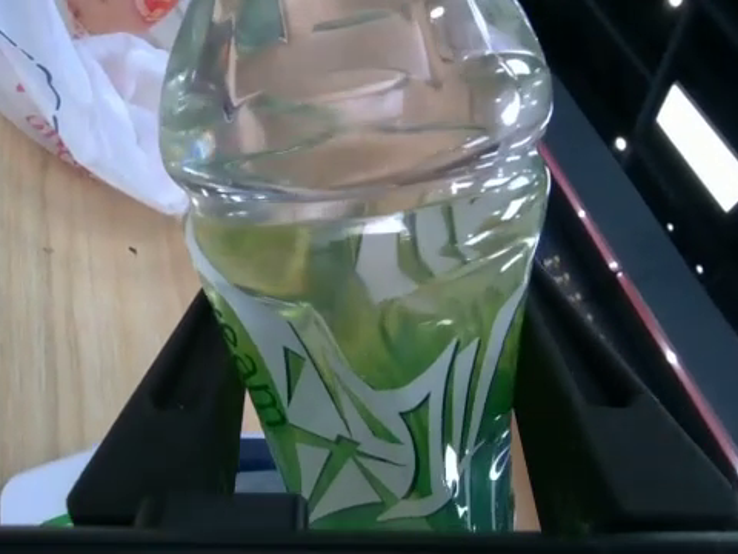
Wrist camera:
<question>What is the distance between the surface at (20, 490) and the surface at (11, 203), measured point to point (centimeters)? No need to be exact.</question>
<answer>The segment joining the surface at (20, 490) and the surface at (11, 203) has a length of 12 cm.</answer>
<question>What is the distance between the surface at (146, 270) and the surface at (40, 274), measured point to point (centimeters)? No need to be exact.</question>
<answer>The segment joining the surface at (146, 270) and the surface at (40, 274) has a length of 7 cm.</answer>
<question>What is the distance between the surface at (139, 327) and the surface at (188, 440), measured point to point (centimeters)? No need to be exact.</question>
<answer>The segment joining the surface at (139, 327) and the surface at (188, 440) has a length of 18 cm.</answer>
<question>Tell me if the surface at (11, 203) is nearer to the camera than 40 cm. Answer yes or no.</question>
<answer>yes</answer>
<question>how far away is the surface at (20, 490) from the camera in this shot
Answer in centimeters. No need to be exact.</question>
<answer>The distance between the lens and the surface at (20, 490) is 13 cm.</answer>
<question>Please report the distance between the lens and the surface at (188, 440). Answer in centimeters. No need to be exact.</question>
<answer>The distance from the camera to the surface at (188, 440) is 7 cm.</answer>
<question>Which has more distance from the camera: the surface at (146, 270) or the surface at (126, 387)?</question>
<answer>Seen from the camera, of the surface at (126, 387) and the surface at (146, 270) the further one is the surface at (146, 270).</answer>
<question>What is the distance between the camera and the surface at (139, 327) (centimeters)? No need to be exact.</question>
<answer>The surface at (139, 327) sits 23 cm from the camera.</answer>
